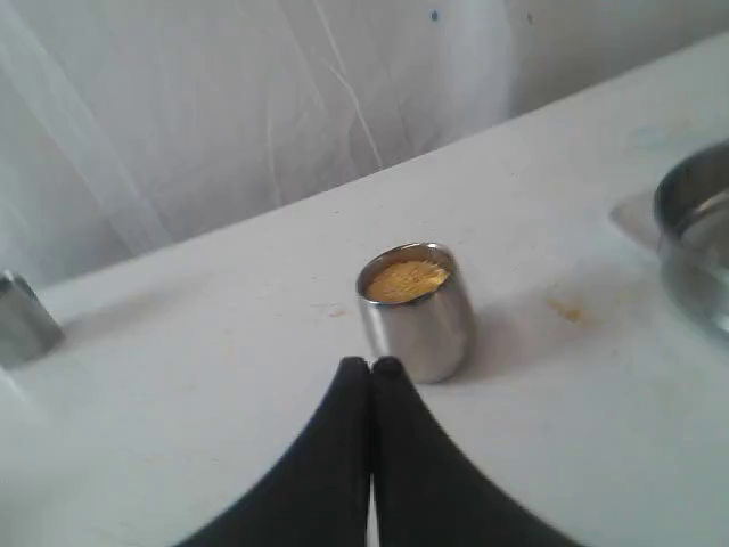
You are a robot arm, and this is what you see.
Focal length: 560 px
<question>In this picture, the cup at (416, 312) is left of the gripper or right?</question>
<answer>The answer is right.</answer>
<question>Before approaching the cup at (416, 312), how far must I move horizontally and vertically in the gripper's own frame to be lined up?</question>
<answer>Move the gripper 3.0 cm to the right and 7.9 cm down.</answer>
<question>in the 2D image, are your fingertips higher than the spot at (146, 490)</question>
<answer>Yes.</answer>
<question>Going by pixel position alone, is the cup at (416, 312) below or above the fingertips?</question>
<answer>The cup at (416, 312) appears above the fingertips in the image.</answer>
